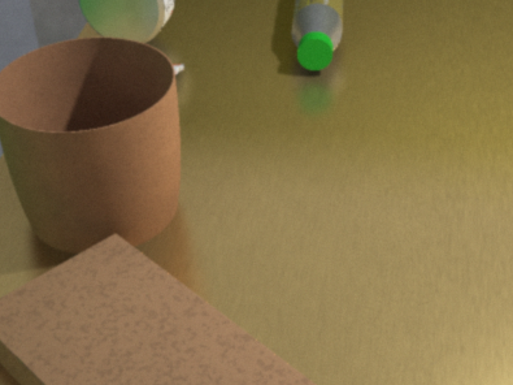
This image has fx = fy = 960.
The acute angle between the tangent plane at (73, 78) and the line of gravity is 1°.
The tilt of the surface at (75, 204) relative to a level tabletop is 86°.
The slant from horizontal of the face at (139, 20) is 90°.
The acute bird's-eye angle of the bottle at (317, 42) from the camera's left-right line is 85°.
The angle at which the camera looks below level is 37°.
